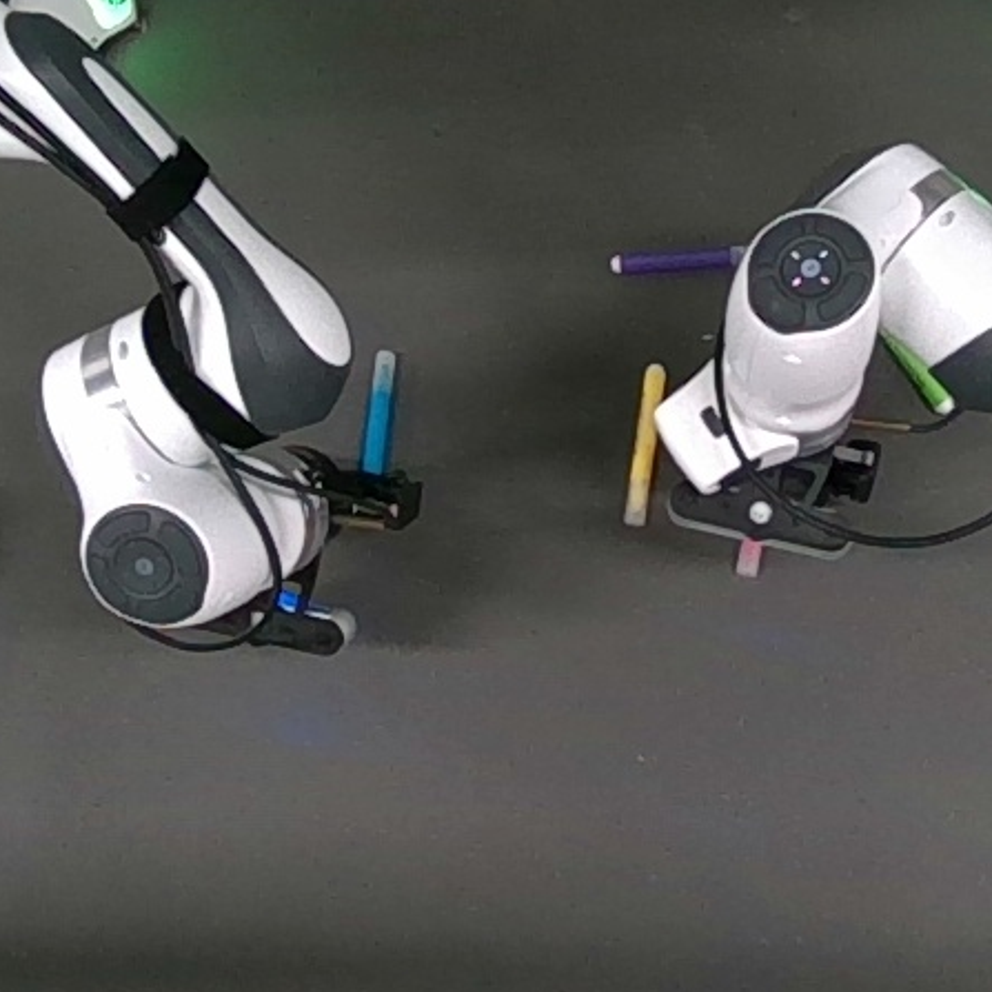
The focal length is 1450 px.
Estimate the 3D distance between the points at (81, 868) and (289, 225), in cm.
53.4
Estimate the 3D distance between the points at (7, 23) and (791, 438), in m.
0.49
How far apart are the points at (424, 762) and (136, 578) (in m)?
0.34
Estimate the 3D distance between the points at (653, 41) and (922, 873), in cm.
71.7
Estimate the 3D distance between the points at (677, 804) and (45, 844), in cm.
45.1
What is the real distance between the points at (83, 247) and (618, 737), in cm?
60.5
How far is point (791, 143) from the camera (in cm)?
121.2
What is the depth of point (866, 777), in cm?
103.1
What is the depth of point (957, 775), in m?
1.03
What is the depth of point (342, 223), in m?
1.21
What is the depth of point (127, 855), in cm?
103.1
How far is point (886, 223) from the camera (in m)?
0.80
